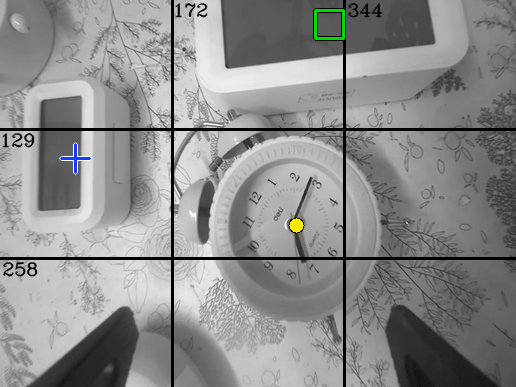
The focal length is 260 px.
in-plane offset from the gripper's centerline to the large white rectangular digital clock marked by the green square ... Right: 34 mm, up: 93 mm.
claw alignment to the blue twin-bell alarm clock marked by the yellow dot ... Right: 16 mm, up: 11 mm.
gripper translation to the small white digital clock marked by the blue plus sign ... Left: 113 mm, up: 27 mm, forward: 82 mm.
